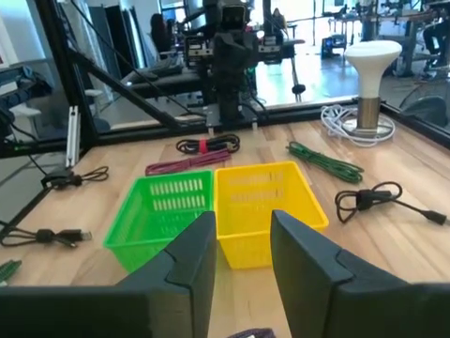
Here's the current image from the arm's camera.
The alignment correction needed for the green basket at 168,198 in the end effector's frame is 8.2 centimetres left and 13.5 centimetres down.
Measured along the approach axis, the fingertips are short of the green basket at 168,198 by 30.2 centimetres.
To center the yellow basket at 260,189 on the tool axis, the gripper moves 5.0 centimetres right and 11.9 centimetres down.
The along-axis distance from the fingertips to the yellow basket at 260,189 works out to 29.8 centimetres.
